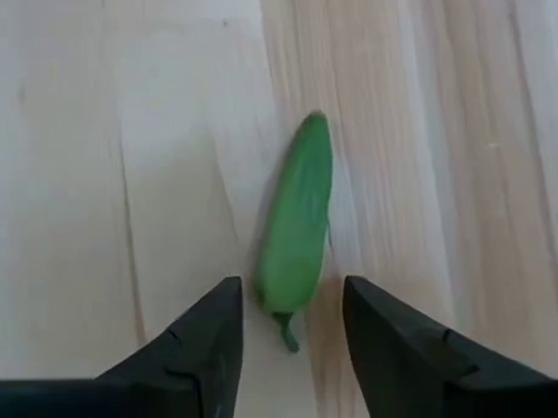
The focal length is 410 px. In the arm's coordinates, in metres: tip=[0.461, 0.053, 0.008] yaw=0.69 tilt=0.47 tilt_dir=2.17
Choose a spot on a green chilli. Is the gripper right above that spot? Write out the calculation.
Green chilli: pixel (296, 231)
Going straight down, the gripper lands at: (293, 296)
Offset right in the picture ≈ 0.000 m
Offset up in the picture ≈ 0.017 m
Picture right, in the arm's axes = (cos(yaw), sin(yaw)) = (cos(0.69), sin(0.69)) = (0.771, 0.637)
Picture up, in the arm's axes = (-sin(yaw), cos(yaw)) = (-0.637, 0.771)
Move = offset right × picture right + offset up × picture up = 0.000 × (0.771, 0.637) + 0.017 × (-0.637, 0.771) = (-0.011, 0.013) m
Target = tip + move = (0.461, 0.053) + (-0.011, 0.013) = (0.450, 0.066) m
Length of the move = √((-0.011)² + 0.013²) = 0.017 m
Lined up (within 0.02 m)? 0.017 < 0.02, so yes
